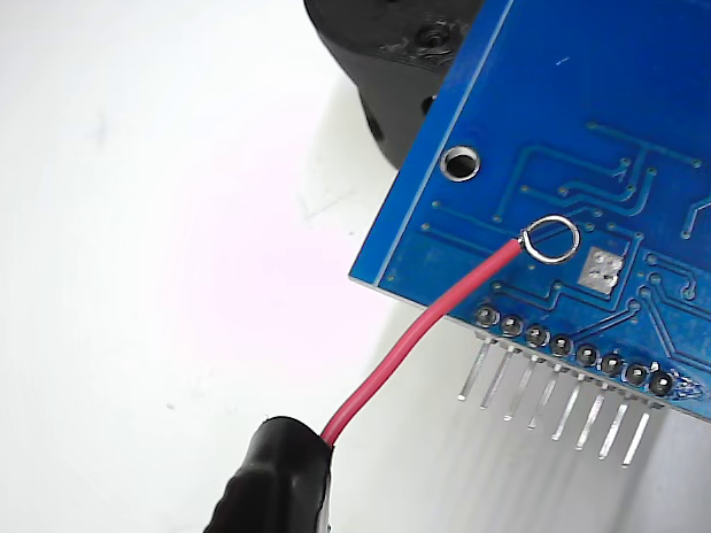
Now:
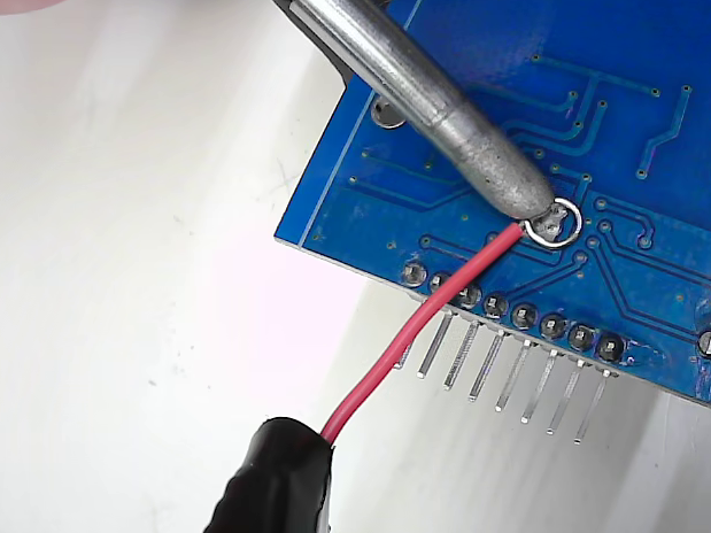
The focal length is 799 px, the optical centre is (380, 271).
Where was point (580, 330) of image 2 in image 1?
[637, 368]
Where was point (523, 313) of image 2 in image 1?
[588, 353]
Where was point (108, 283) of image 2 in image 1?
[116, 310]
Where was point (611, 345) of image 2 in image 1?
[663, 381]
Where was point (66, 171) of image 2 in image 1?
[69, 195]
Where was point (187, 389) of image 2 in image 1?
[201, 418]
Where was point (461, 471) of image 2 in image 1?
[476, 499]
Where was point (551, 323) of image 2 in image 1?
[613, 362]
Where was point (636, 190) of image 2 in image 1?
[681, 248]
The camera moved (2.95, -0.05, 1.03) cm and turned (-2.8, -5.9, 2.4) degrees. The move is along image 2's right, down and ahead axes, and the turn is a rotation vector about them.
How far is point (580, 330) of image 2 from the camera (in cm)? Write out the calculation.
Match in image 1: (637, 368)
Lens distortion: too large to triangulate
Depth by eye ≈ 12.2 cm
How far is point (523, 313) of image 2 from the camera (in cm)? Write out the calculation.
Match in image 1: (588, 353)
Lens distortion: too large to triangulate
Depth by eye ≈ 12.6 cm
